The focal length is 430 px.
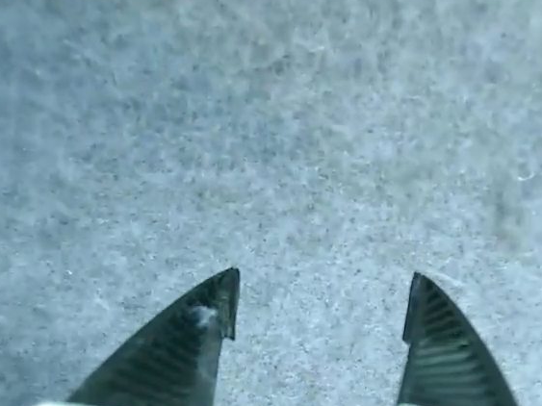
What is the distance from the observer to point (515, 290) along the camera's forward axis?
0.596 ft

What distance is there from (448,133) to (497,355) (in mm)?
103

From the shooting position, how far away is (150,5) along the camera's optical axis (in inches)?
5.83

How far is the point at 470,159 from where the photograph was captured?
167 mm

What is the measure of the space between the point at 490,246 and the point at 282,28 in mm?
119

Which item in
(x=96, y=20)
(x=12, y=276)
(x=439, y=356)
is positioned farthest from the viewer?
(x=12, y=276)

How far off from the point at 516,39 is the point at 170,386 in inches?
6.35

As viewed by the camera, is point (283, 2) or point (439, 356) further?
point (283, 2)

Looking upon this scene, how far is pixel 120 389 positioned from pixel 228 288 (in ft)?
0.12

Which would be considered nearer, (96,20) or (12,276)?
(96,20)

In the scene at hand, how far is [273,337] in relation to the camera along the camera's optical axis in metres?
0.18

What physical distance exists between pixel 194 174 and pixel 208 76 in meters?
0.04

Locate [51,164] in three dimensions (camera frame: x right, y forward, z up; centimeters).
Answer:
(-7.9, 16.0, 1.4)

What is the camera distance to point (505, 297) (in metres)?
0.18

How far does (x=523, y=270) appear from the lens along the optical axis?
0.590ft

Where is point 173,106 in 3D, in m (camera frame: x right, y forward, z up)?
(-0.035, 0.157, 0.035)

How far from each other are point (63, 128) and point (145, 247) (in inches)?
2.06

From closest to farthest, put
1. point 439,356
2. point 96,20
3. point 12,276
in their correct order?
point 439,356 < point 96,20 < point 12,276

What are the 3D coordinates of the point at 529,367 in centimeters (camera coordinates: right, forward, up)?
(11.5, 19.1, -7.4)

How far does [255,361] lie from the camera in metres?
0.18

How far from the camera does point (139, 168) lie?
0.530 ft

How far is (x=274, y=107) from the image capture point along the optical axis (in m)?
0.16

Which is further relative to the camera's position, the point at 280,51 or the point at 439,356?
the point at 280,51
